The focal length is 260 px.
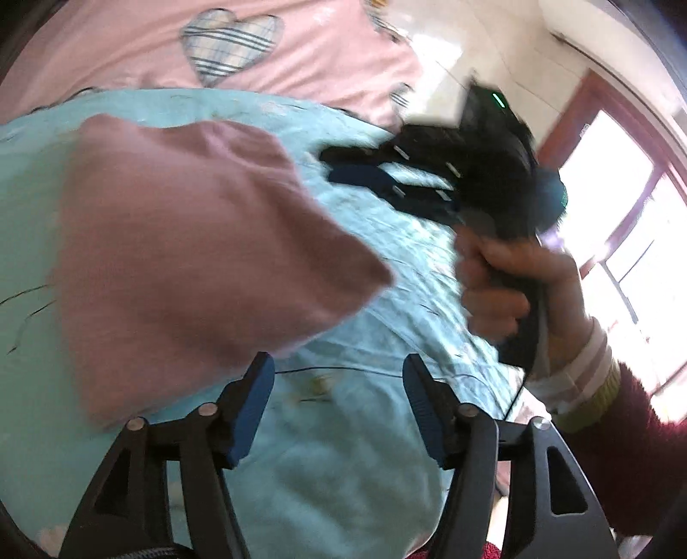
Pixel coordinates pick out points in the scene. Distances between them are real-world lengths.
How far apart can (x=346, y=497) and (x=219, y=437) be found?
0.122m

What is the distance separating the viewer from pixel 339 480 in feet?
0.455

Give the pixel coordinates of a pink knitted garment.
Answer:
(180, 240)

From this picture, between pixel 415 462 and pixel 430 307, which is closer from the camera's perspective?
pixel 415 462

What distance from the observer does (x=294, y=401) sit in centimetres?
16.2

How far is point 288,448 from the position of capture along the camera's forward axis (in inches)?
5.45

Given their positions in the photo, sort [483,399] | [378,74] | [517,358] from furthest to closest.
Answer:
[378,74] > [483,399] > [517,358]

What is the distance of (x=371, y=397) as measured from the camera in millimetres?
187

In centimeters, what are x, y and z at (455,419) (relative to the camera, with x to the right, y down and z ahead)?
(3.6, 4.1, 6.9)

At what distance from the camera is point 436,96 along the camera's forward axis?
3.264 feet

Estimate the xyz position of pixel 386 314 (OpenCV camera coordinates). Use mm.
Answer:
(44, 26, 247)

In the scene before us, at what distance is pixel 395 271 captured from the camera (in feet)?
0.951

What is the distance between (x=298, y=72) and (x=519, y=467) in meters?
0.678

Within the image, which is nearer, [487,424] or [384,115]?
[487,424]

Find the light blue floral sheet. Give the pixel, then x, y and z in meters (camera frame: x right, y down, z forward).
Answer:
(343, 473), at (0.002, 0.122, 0.142)

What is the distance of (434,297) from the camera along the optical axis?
296mm

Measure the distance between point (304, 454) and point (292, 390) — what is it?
0.045m

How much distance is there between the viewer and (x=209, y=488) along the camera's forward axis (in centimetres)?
4.0
